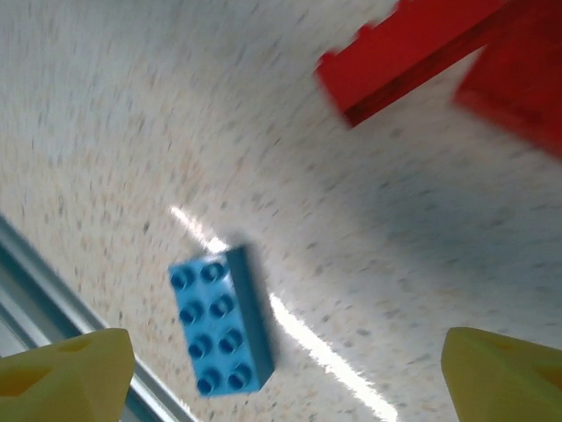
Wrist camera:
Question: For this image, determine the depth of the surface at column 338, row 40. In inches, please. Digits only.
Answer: 6.3

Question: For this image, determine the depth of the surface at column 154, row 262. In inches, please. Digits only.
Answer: 7.7

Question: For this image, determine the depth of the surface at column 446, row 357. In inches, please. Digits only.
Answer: 3.6

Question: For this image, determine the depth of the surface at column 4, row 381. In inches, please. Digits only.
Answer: 2.7

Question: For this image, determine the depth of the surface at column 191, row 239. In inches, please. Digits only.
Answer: 7.4

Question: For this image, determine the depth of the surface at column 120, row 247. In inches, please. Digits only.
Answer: 8.0

